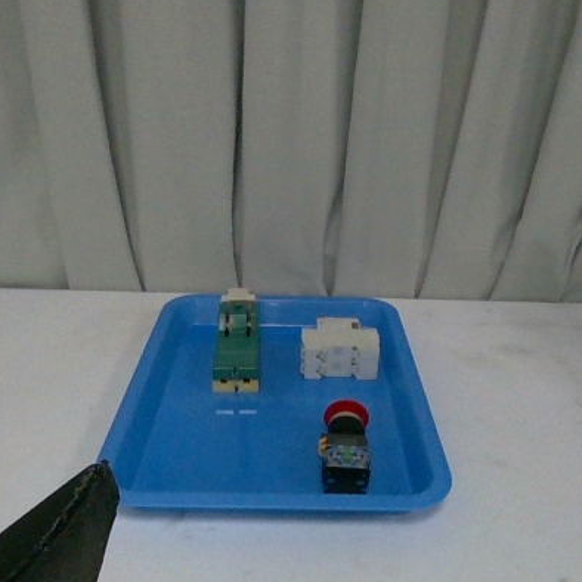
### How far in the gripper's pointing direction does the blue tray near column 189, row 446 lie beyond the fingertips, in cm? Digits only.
32.0

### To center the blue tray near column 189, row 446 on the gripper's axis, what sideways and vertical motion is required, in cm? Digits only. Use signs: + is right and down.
-9.6, 26.1

